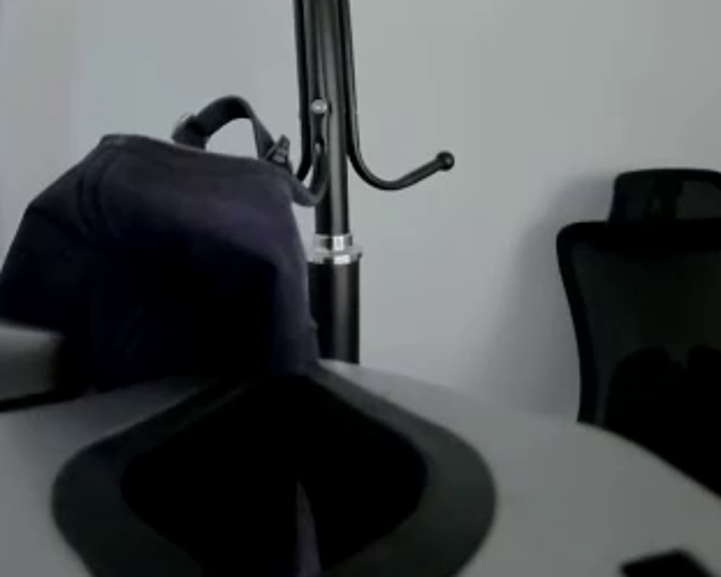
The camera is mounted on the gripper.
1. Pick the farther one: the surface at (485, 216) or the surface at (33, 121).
The surface at (33, 121)
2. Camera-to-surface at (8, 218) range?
About 1046 mm
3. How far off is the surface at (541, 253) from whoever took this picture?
About 867 mm
